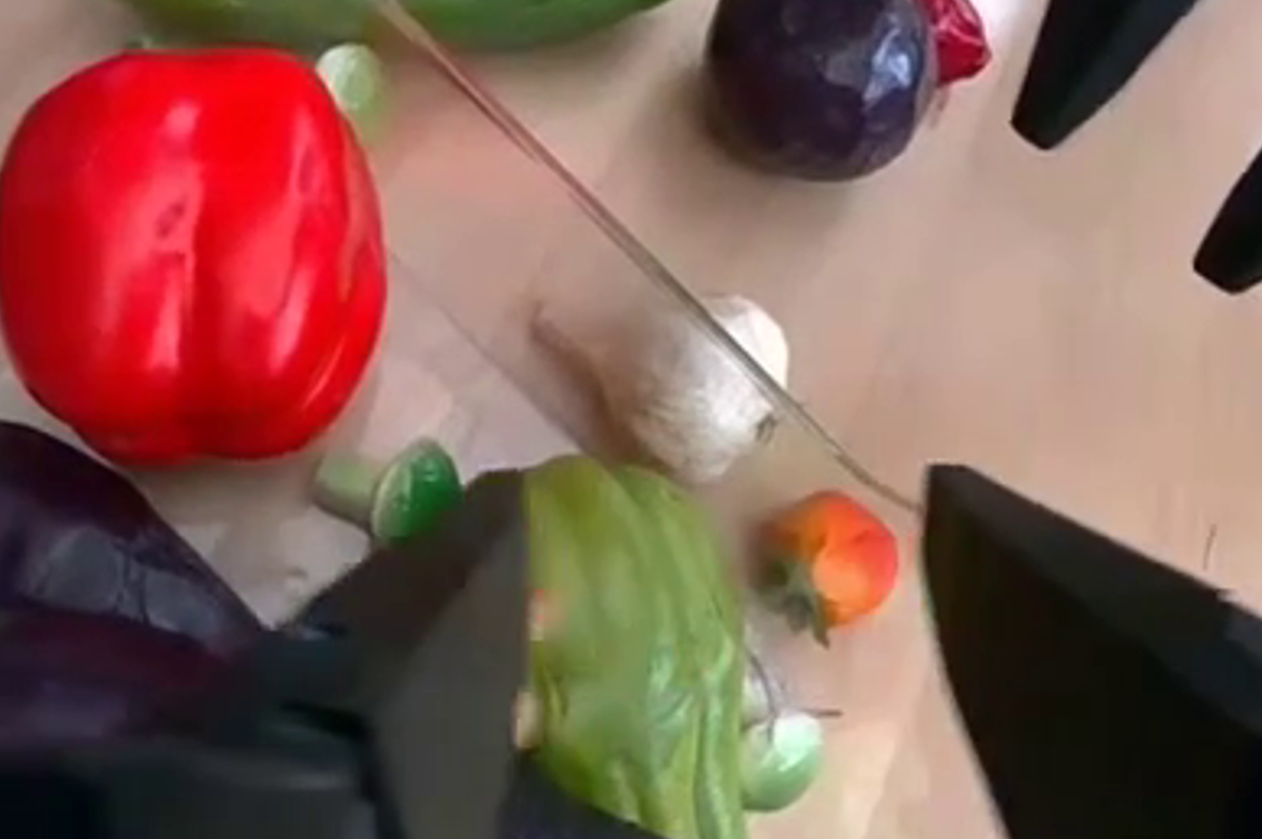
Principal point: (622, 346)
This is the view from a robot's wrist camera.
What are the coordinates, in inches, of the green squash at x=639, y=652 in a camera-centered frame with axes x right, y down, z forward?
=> 0.2, 2.4, 8.1
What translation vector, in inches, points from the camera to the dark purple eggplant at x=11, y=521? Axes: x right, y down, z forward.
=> -4.5, 1.4, 7.8
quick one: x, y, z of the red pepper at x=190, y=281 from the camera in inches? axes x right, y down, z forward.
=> -3.1, -0.4, 7.8
